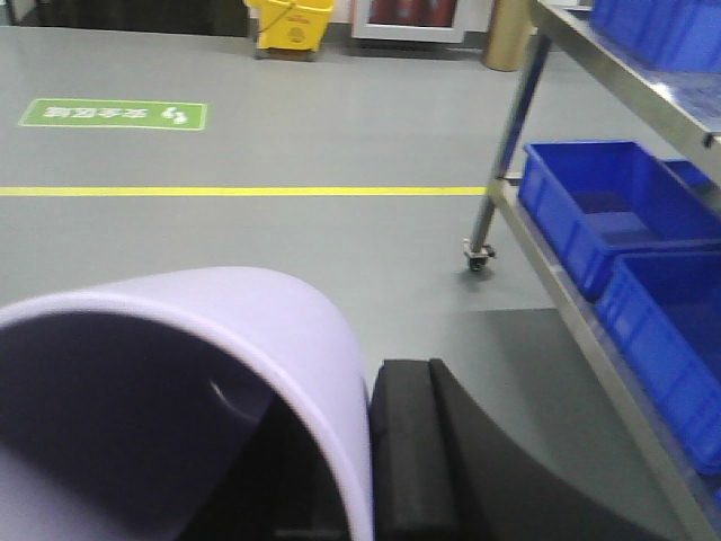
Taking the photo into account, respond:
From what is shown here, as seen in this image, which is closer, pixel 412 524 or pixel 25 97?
pixel 412 524

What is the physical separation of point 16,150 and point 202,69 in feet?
3.767

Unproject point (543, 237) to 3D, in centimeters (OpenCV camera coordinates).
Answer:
(48.5, -3.9, 147.4)

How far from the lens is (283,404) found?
0.347 feet

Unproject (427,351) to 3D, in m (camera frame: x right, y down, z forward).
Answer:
(0.197, 0.292, 1.633)

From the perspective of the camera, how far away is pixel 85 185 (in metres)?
2.122

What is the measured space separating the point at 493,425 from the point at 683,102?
3.631ft

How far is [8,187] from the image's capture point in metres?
2.061

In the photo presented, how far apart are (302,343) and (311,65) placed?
3.399 metres

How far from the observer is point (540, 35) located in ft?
4.517

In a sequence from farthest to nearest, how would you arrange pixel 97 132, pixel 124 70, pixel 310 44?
pixel 310 44 > pixel 124 70 > pixel 97 132

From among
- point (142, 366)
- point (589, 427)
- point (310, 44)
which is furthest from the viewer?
point (310, 44)

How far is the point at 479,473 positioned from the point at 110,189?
2266mm

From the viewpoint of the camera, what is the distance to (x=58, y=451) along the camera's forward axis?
0.365 ft

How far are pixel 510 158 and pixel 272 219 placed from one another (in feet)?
2.934

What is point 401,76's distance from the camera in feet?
10.896

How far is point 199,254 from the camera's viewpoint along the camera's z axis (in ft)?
6.131

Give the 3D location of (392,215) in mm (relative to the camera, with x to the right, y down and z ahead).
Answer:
(125, -142, 2158)

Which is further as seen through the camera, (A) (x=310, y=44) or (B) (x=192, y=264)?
(A) (x=310, y=44)

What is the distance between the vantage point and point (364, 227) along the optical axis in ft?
6.824

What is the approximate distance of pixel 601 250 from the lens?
3.979 ft

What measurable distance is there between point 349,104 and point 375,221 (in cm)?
105.8

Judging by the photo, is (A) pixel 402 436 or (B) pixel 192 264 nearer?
(A) pixel 402 436
